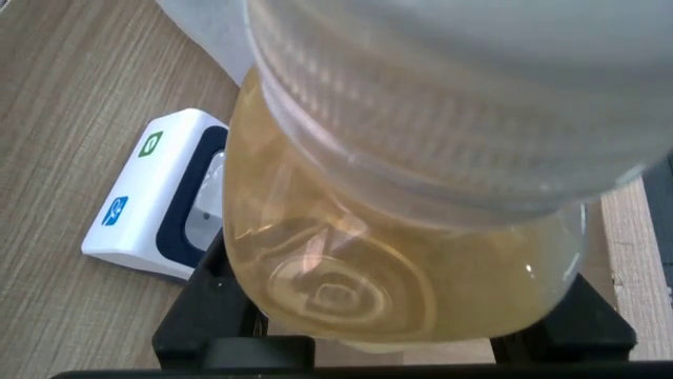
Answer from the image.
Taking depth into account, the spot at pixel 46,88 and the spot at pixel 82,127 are 0.026 m apart.
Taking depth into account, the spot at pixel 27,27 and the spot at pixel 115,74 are 0.045 m apart.
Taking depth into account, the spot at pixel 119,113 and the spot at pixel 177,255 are 0.108 m apart.
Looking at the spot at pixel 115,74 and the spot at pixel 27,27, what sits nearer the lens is the spot at pixel 27,27.
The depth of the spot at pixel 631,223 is 0.265 m.
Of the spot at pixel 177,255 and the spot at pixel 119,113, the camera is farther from the spot at pixel 119,113.
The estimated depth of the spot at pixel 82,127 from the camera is 0.206 m.
